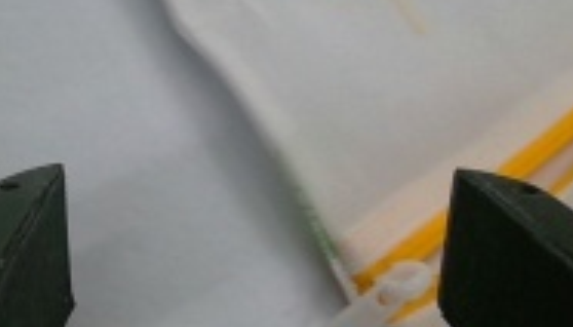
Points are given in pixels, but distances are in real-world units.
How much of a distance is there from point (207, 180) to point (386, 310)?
48 millimetres

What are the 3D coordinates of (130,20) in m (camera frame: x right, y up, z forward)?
(-0.037, 0.034, 0.156)

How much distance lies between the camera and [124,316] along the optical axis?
0.128m

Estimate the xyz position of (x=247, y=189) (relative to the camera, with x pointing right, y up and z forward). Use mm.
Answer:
(-9, -6, 150)

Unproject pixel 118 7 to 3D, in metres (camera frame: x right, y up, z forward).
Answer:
(-0.040, 0.037, 0.155)

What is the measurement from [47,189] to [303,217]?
0.241ft

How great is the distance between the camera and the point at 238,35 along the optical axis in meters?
0.165

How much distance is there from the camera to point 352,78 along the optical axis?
174mm

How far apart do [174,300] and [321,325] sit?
0.033 m

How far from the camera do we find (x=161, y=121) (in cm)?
15.0

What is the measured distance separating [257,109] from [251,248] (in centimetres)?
3.2

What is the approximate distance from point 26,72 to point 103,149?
24mm

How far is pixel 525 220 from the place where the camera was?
89 millimetres

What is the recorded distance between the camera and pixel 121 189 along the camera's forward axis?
14.0 centimetres

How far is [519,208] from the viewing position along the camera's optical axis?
92 mm

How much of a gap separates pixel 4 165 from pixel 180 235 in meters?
0.040

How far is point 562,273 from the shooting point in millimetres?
80

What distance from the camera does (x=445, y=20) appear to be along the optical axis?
0.644ft
